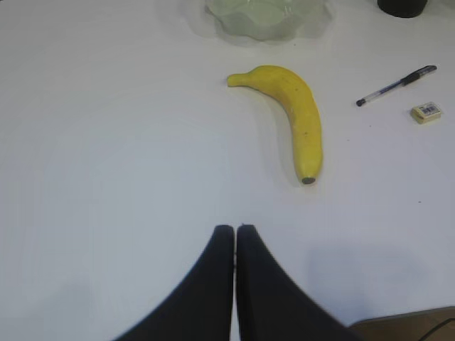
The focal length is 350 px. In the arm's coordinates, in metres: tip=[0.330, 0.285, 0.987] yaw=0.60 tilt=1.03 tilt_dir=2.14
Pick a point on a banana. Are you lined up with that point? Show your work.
Banana: pixel (275, 81)
Where the gripper would land if lowered straight down: below the image
Error right in the image ≈ 0.066 m
Error up in the image ≈ 0.314 m
Image right, in the arm's axes = (cos(yaw), sin(yaw)) = (cos(0.60), sin(0.60)) = (0.825, 0.565)
Image up, in the arm's axes = (-sin(yaw), cos(yaw)) = (-0.565, 0.825)
Move = error right × image right + error up × image up = 0.066 × (0.825, 0.565) + 0.314 × (-0.565, 0.825) = (-0.123, 0.296) m
New position = tip + move = (0.330, 0.285) + (-0.123, 0.296) = (0.207, 0.581) m
Distance to move = √((-0.123)² + 0.296²) = 0.321 m
Lined up (within 0.02 m)? 0.321 ≥ 0.02, so no
